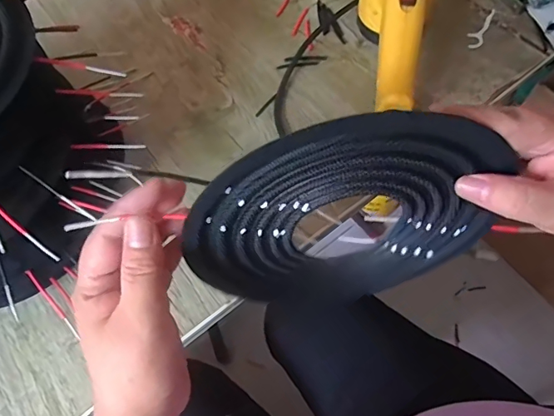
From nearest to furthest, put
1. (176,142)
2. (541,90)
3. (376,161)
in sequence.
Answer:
(376,161)
(176,142)
(541,90)

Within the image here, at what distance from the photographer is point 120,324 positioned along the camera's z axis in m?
0.235

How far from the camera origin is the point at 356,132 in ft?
0.666

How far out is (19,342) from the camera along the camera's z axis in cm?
36.0

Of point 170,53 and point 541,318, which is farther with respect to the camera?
point 541,318

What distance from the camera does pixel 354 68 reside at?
48.8 cm

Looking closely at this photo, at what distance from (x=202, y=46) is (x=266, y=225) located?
1.048 ft

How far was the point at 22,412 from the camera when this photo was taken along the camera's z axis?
0.336 meters

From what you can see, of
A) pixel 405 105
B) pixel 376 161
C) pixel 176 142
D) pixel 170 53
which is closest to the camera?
pixel 376 161

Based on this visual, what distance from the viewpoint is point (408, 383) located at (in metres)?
0.517

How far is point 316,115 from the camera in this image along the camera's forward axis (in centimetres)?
46.1

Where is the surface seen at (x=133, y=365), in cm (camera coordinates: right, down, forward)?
(-7.0, 7.7, 23.2)

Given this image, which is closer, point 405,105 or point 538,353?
point 405,105

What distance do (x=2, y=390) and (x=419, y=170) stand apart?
0.327 metres

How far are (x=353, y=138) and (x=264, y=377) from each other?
89.7cm

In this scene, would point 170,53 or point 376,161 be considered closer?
point 376,161

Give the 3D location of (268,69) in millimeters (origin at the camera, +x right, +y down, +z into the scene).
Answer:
(-9, -143, 488)

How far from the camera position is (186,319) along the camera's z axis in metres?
0.368

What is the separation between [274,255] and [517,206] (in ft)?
0.432

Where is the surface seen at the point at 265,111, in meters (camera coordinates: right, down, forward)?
(-0.011, -0.094, 0.461)

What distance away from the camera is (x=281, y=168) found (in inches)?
8.60

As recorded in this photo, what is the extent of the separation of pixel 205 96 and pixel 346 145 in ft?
0.968

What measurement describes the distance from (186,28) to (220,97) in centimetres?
10.5
